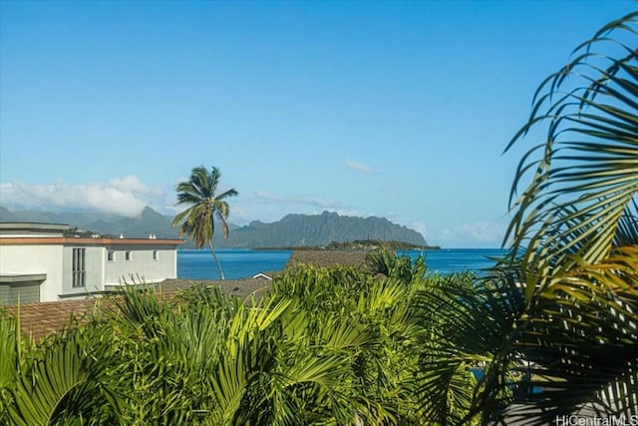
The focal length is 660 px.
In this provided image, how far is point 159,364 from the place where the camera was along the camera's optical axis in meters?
4.86

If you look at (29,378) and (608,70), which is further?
(29,378)

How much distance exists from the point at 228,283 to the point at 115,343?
21142mm

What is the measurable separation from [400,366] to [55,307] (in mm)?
6930

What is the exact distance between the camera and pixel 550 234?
10.1ft

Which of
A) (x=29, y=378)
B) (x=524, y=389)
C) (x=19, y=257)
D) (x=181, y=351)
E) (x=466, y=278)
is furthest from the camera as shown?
(x=19, y=257)

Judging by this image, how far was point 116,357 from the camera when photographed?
447 cm

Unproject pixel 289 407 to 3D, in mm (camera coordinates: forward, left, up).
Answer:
(5555, 246, -1628)

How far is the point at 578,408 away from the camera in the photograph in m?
3.06

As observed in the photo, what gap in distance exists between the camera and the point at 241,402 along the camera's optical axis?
208 inches

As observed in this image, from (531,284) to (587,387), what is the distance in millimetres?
679

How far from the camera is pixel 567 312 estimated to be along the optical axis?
3352 mm

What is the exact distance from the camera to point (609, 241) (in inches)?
116

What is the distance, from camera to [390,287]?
360 inches

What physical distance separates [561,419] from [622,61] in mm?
1616

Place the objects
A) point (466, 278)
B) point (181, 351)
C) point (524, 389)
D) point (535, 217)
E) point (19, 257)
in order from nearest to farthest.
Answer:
point (535, 217) < point (524, 389) < point (181, 351) < point (466, 278) < point (19, 257)

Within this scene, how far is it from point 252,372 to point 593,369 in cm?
300

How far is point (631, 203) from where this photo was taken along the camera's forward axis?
346cm

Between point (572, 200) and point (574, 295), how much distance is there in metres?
0.44

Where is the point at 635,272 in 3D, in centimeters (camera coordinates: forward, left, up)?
(281, -134, -25)

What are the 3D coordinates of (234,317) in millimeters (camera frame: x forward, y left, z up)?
(5863, 744, -925)

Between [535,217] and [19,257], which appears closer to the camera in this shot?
[535,217]

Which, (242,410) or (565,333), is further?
(242,410)
